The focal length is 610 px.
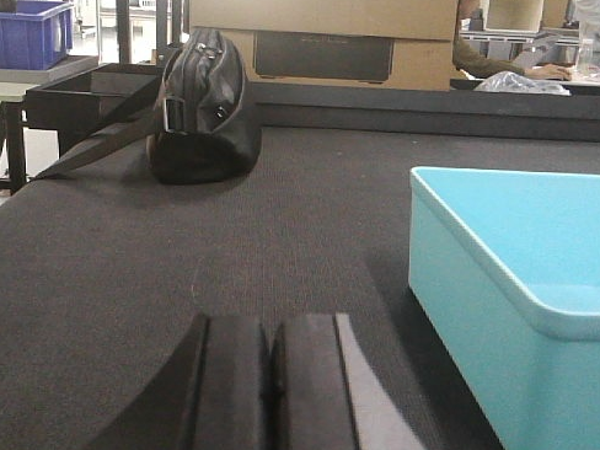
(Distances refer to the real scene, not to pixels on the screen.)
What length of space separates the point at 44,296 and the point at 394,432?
1.445 ft

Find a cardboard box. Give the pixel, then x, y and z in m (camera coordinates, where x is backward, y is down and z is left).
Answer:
(321, 19), at (-1.047, -0.359, -0.038)

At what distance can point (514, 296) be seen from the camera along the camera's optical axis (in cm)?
31.4

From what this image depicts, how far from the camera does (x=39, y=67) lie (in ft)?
5.390

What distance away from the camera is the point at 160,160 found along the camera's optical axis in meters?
0.735

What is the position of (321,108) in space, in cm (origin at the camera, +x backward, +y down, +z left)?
(-108.1, -20.8, -3.9)

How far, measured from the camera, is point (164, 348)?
1.363 feet

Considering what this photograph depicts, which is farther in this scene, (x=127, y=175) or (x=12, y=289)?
(x=127, y=175)

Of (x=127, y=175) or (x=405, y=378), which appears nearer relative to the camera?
(x=405, y=378)

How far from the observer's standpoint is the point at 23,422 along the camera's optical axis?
0.337m

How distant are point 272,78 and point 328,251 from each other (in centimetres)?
57.1

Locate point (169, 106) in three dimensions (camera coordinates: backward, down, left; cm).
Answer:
(-68.3, -13.6, 15.0)

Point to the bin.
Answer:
(544, 331)

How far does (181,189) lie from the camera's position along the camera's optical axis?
729mm

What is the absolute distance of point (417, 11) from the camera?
3.467 ft

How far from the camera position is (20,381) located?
37.0 centimetres

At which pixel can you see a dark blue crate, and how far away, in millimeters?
(4,35), 1579 millimeters

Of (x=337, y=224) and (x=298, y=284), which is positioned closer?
(x=298, y=284)

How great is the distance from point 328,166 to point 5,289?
0.498 metres

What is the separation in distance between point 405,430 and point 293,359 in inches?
0.77

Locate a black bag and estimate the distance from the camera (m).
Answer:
[203,111], 0.719 m
